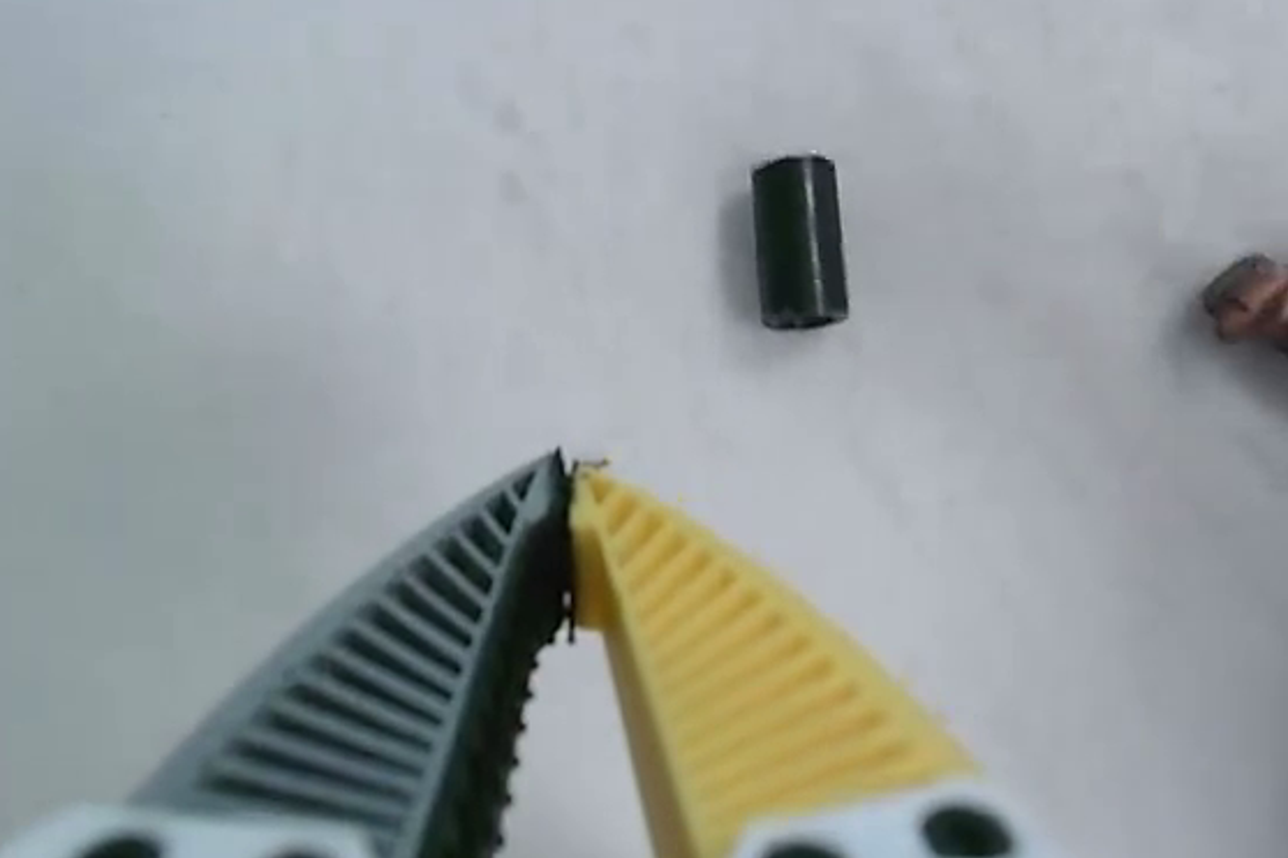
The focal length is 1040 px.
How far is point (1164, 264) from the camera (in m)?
0.221
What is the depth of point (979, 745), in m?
0.205
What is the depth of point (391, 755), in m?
0.084
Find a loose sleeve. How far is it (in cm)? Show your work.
Location: (798, 243)
Edge pixels: (791, 155), (805, 328)
Apparent size = √((805 − 791)² + (328 − 155)²) = 174 px
Actual size ≈ 3.7 cm
Distance = focal length × actual size / apparent size = 1040 × 3.7 / 174 = 22.1 cm
